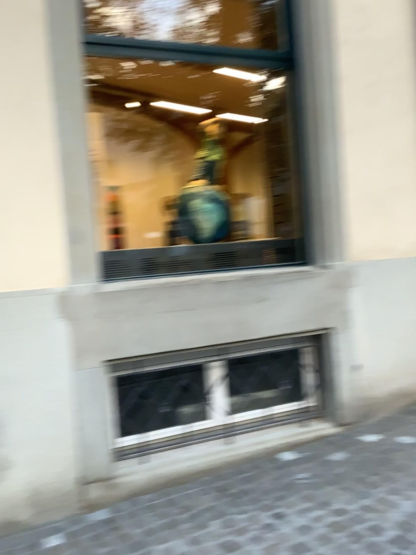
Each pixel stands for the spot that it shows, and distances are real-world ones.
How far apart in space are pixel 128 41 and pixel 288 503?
258cm

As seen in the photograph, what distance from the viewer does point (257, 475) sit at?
305 centimetres

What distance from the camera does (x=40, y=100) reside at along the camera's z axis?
277cm

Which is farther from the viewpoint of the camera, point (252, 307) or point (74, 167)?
point (252, 307)

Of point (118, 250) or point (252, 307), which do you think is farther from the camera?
point (252, 307)

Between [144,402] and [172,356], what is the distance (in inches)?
11.7

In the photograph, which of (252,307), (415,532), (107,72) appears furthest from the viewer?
(252,307)

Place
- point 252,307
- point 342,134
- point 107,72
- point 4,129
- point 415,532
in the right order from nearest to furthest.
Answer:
point 415,532
point 4,129
point 107,72
point 252,307
point 342,134

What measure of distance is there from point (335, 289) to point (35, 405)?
73.2 inches

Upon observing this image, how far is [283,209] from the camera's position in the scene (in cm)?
380

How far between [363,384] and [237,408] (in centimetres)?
83

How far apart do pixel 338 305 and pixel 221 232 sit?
0.87m

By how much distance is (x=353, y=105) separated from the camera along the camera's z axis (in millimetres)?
3454

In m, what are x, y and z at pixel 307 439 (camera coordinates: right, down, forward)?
(0.60, 0.98, 3.37)

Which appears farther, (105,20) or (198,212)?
(198,212)

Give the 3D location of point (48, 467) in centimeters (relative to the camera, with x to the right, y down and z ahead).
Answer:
(-81, 96, 280)

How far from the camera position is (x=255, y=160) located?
371 centimetres

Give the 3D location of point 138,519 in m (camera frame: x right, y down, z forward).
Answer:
(-0.34, 1.19, 2.73)

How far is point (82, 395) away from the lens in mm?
2863

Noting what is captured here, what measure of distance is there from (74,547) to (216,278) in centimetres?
152

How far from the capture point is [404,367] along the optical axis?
3650 mm

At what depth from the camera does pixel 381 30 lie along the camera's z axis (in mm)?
3555

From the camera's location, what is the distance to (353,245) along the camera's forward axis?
3469 mm
